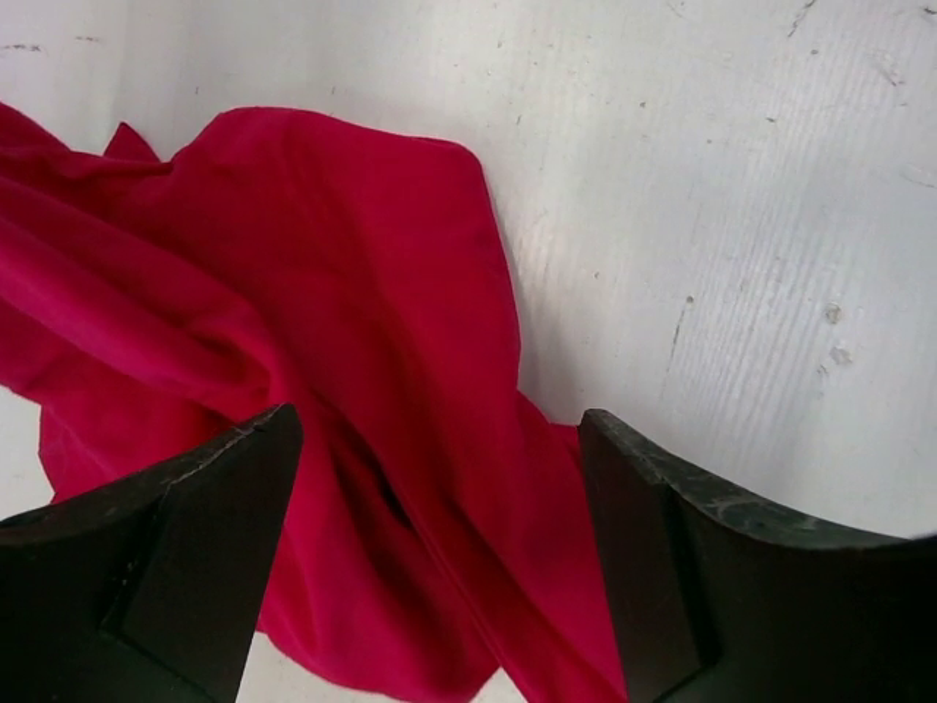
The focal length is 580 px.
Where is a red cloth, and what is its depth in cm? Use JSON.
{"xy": [311, 259], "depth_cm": 22.3}
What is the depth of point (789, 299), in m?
0.204
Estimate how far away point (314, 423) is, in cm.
19.9
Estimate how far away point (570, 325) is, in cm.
22.3
